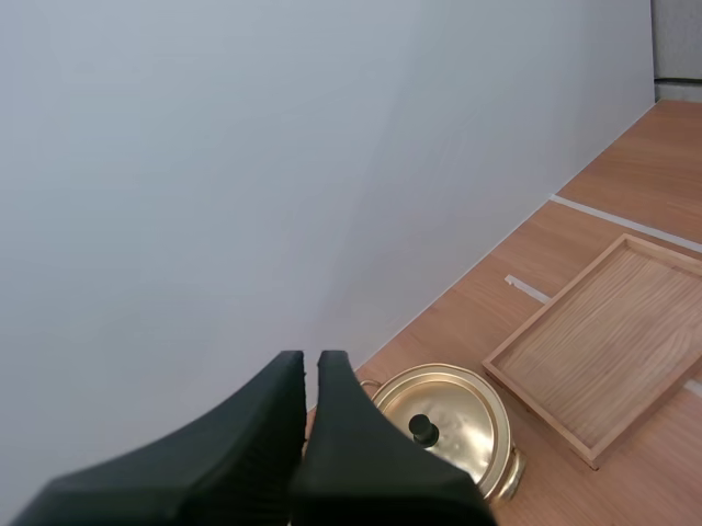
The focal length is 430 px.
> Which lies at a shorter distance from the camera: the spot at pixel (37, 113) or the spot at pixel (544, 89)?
the spot at pixel (37, 113)
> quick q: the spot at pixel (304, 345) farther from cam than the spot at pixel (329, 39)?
yes
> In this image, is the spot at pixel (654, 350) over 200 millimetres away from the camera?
yes
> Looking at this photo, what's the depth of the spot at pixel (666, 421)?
419 millimetres
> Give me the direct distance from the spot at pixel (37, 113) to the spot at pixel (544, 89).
588 millimetres
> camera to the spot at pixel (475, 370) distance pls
555 millimetres
